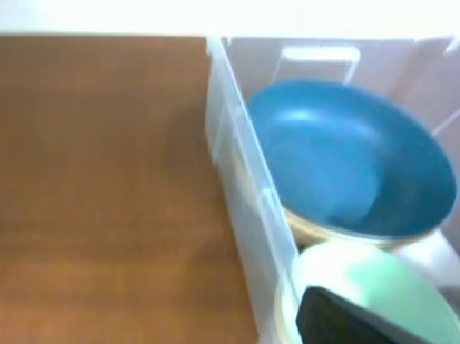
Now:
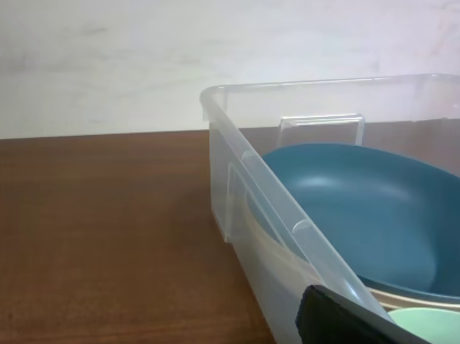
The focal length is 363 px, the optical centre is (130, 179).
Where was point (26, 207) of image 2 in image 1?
[35, 116]
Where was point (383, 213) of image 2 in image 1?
[349, 148]
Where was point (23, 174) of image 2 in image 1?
[30, 79]
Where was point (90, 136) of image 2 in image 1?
[93, 37]
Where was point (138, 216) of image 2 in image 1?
[138, 132]
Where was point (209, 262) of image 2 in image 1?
[196, 180]
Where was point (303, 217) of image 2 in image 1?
[269, 185]
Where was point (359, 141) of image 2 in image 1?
[349, 77]
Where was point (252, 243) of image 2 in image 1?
[232, 172]
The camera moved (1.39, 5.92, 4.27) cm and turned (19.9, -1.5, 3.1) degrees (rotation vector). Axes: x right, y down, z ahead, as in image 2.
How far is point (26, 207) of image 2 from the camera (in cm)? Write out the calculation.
Same point in image 1: (35, 116)
Lens distortion: small
With the camera's turn undone = (35, 116) rotated by (-19.9, 1.5, -3.1) degrees = (45, 248)
Disparity in y = 248 - 207 = 41 px
Pixels from centre = 248 - 179 = 69 px
Depth = (focal length · move down - pixels from centre · move ahead) / disparity = (363 · 5.92 - 69 · 4.27) / 41 = (2148.96 - 294.63) / 41 = 1854.33 / 41 = 45.2 cm
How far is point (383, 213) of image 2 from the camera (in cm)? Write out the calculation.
Same point in image 1: (349, 148)
Lens distortion: small
With the camera's turn undone = (349, 148) rotated by (-19.9, 1.5, -3.1) degrees = (370, 264)
Disparity in y = 264 - 213 = 51 px
Pixels from centre = 264 - 179 = 85 px
Depth = (focal length · move down - pixels from centre · move ahead) / disparity = (363 · 5.92 - 85 · 4.27) / 51 = (2148.96 - 362.95) / 51 = 1786.01 / 51 = 35.0 cm
